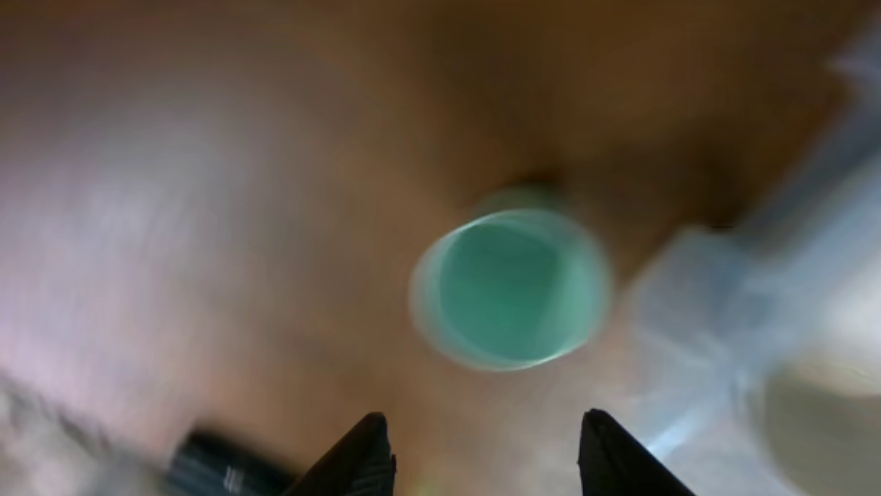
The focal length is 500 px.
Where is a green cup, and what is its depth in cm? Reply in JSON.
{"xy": [511, 285], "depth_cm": 27.3}
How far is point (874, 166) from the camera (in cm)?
24.7
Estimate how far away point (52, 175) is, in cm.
31.0
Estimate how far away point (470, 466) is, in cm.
37.6
